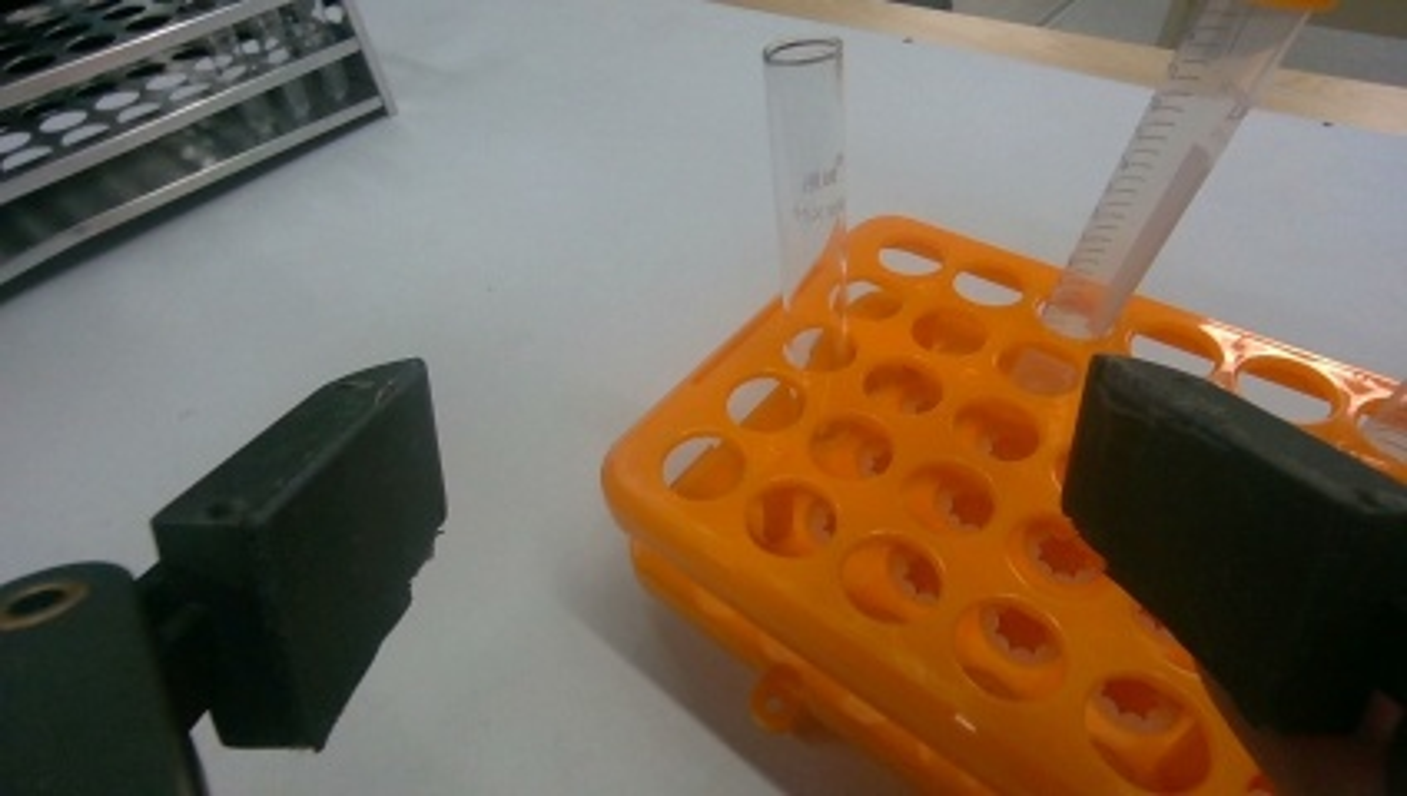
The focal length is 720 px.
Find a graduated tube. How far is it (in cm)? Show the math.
Position in the image: (1166, 170)
Edges: (1136, 133), (1205, 178)
Size in the image = √((1205 - 1136)² + (178 - 133)²) = 82 px
Actual size ≈ 1.6 cm
Depth = focal length · actual size / size in the image = 720 · 1.6 / 82 = 14.0 cm
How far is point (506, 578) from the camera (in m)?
0.195
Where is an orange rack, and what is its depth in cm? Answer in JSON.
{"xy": [930, 548], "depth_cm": 13.5}
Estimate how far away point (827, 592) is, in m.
0.131
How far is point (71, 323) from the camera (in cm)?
29.0
